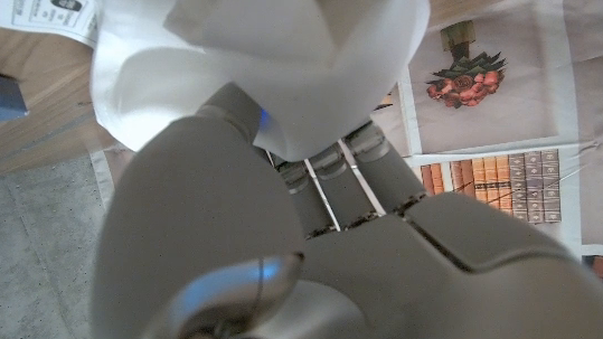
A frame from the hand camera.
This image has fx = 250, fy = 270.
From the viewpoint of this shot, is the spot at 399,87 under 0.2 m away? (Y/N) N
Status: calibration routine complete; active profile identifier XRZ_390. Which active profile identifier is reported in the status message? The active profile identifier is XRZ_390.
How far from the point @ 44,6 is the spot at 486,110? about 0.488 m
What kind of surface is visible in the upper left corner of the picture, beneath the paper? A wooden surface.
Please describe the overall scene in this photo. A grey robotic hand with several fingers reaches towards a white, smooth-looking object near the top of the view. Beneath it lies a sheet printed with pictures, including flowers and a row of book spines. A wooden surface and a grey textured area are visible on the left.
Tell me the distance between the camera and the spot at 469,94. about 0.396 m
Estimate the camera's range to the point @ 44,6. about 0.104 m
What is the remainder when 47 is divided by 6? The remainder is 5.
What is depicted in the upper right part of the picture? It is a printed image of a bouquet of reddish flowers.
